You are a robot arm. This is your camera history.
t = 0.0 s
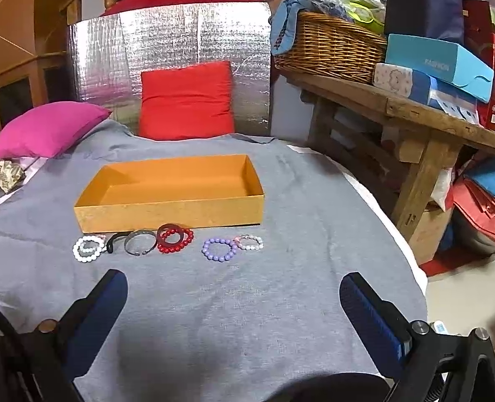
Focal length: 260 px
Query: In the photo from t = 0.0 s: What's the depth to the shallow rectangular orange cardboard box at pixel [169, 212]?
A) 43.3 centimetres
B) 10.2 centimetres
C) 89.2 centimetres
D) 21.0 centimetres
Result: A)
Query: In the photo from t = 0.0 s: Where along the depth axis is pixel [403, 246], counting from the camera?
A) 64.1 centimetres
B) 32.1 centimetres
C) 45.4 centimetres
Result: C)
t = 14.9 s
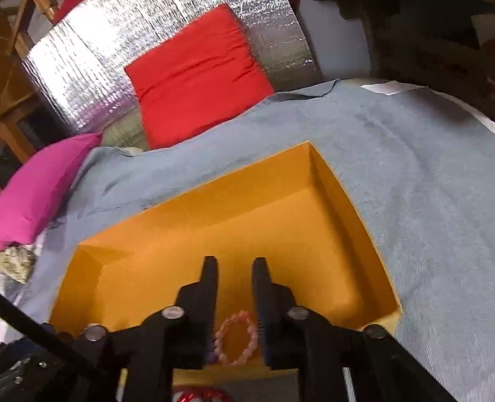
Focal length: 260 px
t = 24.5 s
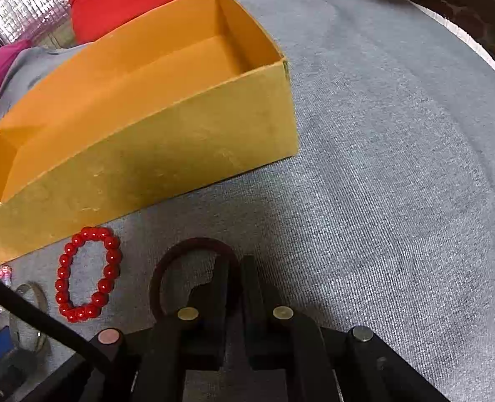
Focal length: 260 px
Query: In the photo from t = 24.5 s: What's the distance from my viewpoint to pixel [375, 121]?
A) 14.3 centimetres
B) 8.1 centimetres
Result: A)
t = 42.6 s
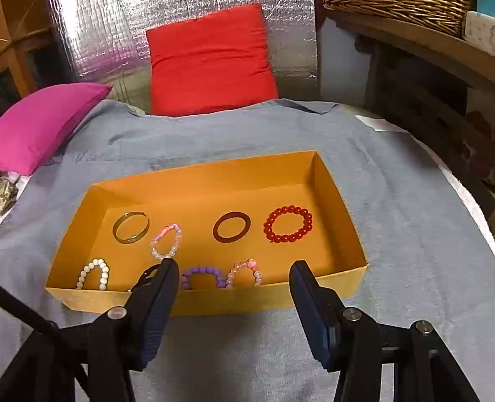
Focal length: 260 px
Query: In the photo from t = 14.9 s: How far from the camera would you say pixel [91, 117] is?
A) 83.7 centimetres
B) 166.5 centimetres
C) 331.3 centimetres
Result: A)
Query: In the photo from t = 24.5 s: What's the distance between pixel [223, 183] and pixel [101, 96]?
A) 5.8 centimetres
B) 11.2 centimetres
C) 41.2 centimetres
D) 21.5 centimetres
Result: D)
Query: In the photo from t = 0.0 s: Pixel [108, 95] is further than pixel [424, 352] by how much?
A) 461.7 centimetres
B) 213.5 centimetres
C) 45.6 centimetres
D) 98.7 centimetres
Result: D)
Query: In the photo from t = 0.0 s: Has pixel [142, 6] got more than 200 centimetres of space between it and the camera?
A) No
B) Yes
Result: A)
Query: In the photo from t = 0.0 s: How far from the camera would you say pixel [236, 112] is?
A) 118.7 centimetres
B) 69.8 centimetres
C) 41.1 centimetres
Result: A)
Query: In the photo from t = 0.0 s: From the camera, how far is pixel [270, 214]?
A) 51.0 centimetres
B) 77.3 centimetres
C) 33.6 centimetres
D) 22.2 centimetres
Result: A)
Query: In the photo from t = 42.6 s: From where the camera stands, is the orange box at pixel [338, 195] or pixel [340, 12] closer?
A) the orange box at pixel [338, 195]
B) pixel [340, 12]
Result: A)
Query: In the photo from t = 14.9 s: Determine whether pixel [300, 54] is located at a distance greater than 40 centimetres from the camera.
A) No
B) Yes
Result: B)
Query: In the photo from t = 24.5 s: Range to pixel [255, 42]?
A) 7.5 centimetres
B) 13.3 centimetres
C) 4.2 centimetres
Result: B)
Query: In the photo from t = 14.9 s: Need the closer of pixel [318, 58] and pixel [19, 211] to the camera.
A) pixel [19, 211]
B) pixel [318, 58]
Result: A)
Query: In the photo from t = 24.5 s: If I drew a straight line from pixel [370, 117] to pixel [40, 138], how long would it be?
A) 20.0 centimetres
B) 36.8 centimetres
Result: B)
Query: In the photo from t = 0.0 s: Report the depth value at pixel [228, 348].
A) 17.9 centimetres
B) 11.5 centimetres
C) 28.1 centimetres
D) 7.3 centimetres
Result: C)
